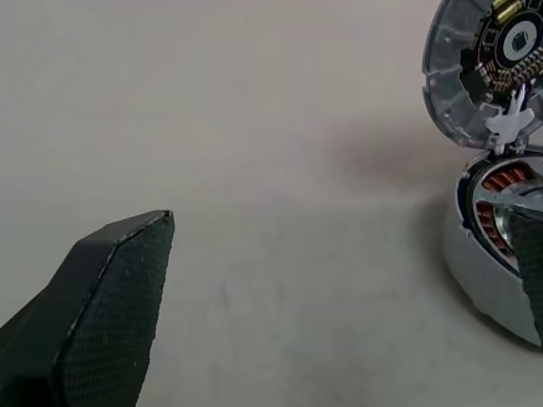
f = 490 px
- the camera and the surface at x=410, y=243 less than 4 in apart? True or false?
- False
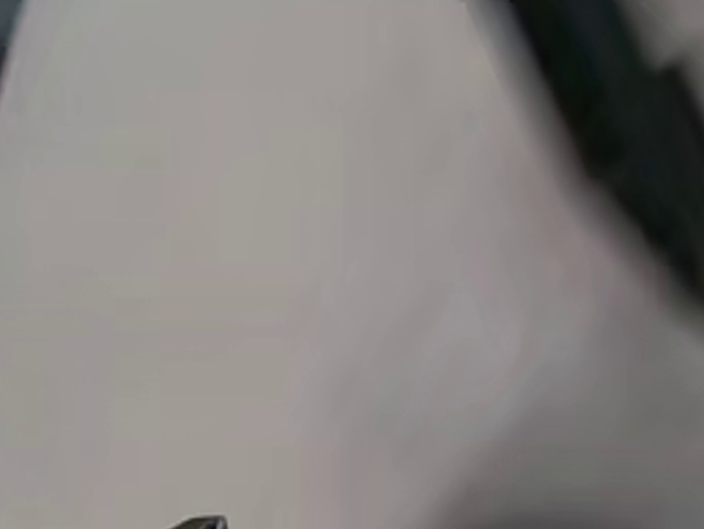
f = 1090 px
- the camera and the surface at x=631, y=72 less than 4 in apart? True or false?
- False
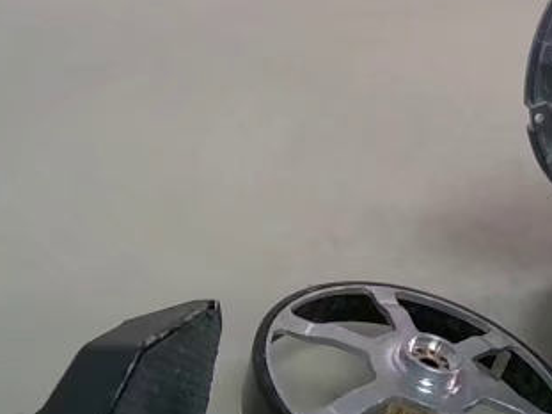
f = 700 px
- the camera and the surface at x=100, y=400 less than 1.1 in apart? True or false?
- False
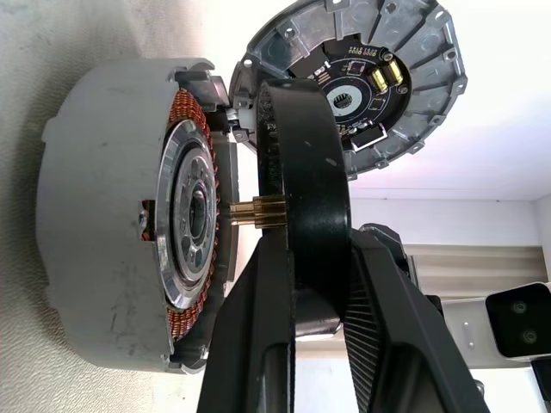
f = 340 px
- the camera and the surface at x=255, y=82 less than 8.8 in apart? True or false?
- True
